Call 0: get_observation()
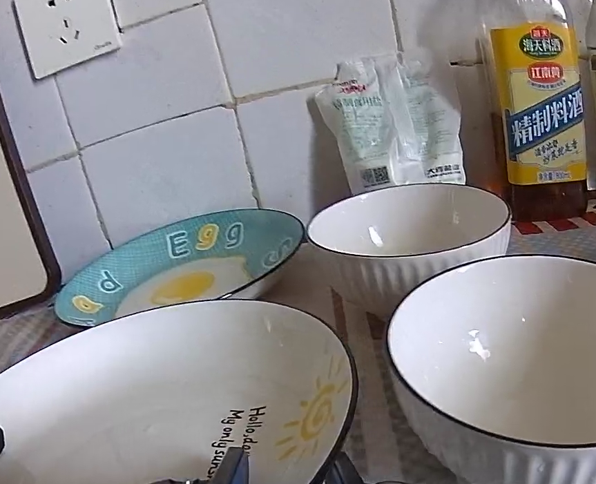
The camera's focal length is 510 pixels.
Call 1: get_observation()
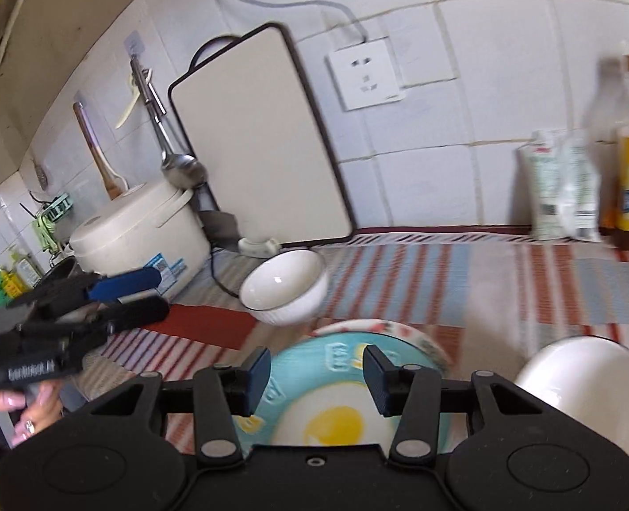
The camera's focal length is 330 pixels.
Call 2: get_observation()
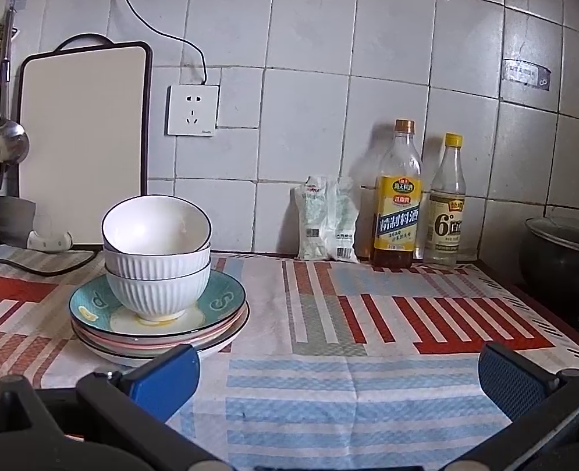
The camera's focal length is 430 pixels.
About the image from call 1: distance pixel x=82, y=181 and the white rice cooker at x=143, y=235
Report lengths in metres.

approximately 0.590 metres

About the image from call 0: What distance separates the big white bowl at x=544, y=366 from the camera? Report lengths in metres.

approximately 0.203 metres

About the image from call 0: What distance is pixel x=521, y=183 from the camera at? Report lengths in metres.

approximately 0.391 metres

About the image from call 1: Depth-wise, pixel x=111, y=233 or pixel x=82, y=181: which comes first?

pixel x=111, y=233

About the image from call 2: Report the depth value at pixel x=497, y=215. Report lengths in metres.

approximately 0.816 metres

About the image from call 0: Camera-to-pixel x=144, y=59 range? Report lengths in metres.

approximately 0.421 metres

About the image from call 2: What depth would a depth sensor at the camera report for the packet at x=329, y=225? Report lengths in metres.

approximately 0.760 metres

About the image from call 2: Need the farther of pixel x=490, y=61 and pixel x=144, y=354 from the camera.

pixel x=490, y=61

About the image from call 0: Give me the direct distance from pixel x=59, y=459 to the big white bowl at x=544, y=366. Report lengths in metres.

approximately 0.216 metres

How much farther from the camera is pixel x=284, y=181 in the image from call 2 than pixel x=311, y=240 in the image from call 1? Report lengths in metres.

0.202 metres

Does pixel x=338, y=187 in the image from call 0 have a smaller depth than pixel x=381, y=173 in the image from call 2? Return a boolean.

true

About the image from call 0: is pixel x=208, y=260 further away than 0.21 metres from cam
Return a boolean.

true

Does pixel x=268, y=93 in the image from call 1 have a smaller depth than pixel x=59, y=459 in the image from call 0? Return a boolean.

false

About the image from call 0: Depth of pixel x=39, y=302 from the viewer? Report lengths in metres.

approximately 0.444 metres

